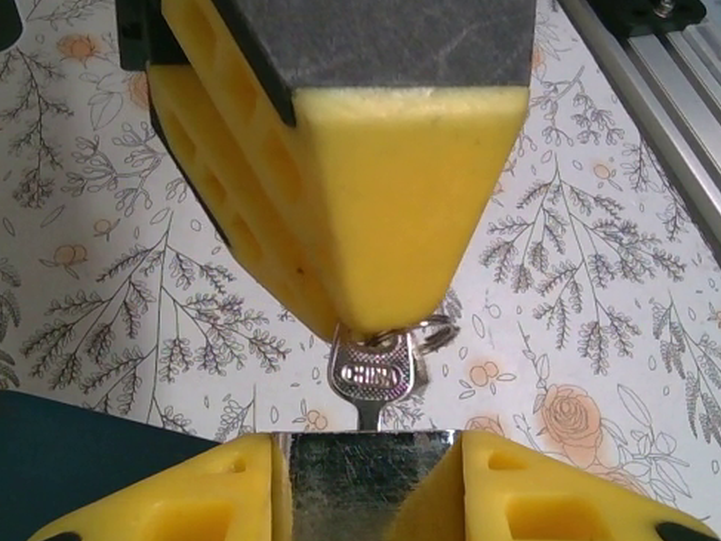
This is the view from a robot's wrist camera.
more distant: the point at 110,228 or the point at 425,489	point at 110,228
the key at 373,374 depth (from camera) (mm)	95
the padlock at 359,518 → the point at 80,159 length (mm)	250
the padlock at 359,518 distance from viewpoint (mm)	84
